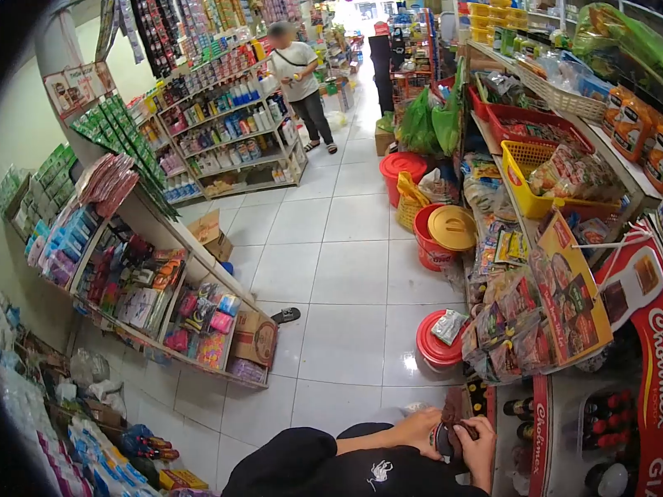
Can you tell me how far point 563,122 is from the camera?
0.72 metres

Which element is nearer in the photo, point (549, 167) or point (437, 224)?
point (549, 167)

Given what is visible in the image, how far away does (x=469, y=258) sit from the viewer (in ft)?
4.43

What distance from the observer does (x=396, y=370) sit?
1.28m

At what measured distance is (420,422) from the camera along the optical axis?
1.213 feet

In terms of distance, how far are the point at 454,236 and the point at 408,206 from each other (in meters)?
0.42

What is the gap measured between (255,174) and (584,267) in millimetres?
2819

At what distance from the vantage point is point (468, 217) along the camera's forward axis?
138.0cm

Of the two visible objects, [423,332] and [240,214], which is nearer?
[423,332]

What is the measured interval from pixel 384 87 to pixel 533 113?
160.7 centimetres

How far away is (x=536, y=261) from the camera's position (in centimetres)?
39.3

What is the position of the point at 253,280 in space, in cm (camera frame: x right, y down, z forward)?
(-58.4, 23.5, 184.3)

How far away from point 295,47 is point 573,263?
8.663 feet

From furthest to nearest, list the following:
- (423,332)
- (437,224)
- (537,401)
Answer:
(437,224) → (423,332) → (537,401)

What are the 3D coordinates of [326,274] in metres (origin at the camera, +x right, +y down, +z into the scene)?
(-0.035, 0.180, 1.756)

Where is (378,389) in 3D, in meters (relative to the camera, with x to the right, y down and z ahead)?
(0.235, 0.779, 1.239)

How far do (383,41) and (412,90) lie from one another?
79.9 centimetres

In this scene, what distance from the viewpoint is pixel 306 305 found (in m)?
1.64

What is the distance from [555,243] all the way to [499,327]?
0.30 m

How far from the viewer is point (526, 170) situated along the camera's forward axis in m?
0.68

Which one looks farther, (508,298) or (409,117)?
(409,117)

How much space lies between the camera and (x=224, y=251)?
1974mm

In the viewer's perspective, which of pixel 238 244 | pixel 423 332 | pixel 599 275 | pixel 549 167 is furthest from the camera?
pixel 238 244
